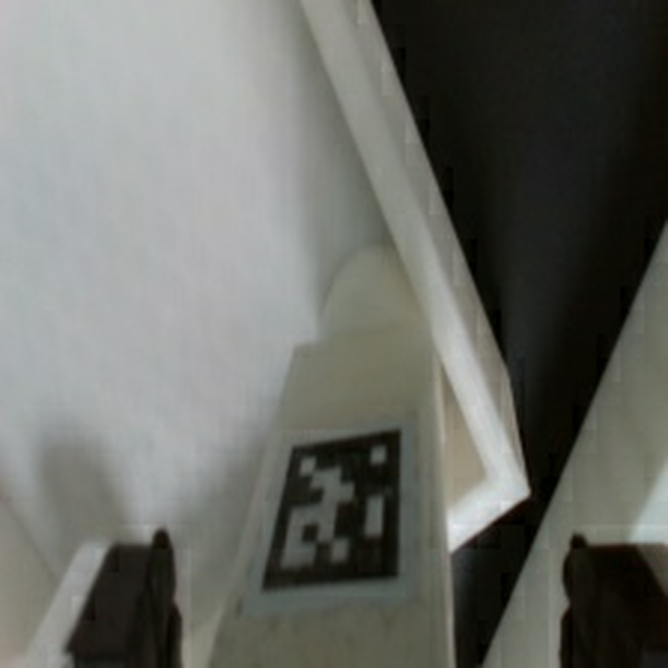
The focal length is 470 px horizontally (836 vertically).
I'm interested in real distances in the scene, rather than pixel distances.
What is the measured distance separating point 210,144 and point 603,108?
0.338 feet

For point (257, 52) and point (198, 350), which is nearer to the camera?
point (257, 52)

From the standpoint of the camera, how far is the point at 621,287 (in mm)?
128

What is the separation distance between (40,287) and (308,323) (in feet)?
0.292

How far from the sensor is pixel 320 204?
0.133m

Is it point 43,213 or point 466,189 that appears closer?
point 466,189

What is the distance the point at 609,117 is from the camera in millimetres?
117

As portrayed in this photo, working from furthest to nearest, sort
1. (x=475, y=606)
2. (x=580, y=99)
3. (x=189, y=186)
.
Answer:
(x=475, y=606), (x=189, y=186), (x=580, y=99)

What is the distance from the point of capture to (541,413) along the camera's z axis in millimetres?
141

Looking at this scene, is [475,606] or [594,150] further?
[475,606]

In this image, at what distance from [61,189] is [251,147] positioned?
62mm

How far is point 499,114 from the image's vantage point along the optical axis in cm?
12.0

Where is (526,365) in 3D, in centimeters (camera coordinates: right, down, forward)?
(5.5, 0.6, 13.8)

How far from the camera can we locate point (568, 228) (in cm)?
12.6

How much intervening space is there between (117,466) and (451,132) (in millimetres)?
131

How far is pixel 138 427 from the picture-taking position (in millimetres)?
164

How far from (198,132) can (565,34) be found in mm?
96

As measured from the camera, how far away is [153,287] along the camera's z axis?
149 millimetres

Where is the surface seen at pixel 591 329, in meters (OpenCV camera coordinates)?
(0.071, 0.000, 0.132)

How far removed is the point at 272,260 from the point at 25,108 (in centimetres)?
7.6

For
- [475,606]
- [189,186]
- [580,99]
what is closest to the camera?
[580,99]

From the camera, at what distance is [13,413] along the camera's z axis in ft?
0.554

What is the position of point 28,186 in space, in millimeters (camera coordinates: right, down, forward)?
(-95, -24, 144)
